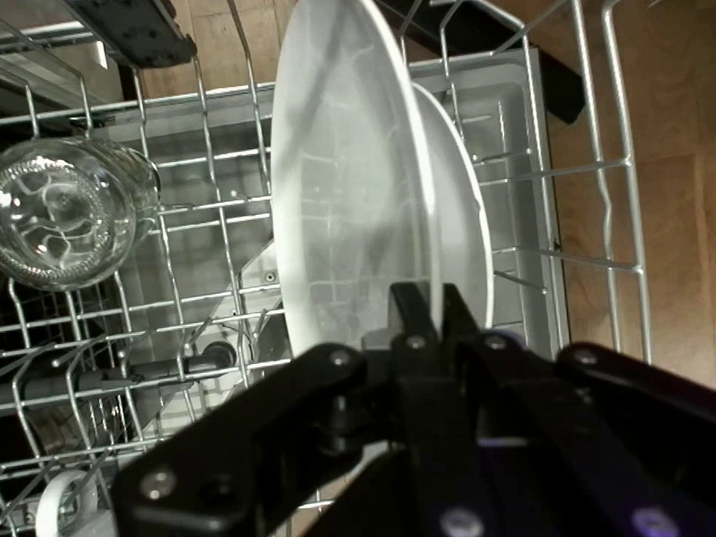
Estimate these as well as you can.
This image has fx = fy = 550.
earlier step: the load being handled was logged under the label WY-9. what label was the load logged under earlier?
it was WY-9
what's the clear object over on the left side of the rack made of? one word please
glass
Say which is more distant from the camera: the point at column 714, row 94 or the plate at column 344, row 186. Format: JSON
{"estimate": "point at column 714, row 94"}
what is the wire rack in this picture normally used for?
it holds dishes in place while they get washed.
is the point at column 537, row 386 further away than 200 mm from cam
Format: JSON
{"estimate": false}
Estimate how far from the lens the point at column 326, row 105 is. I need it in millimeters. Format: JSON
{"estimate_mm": 246}
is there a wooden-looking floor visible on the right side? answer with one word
yes
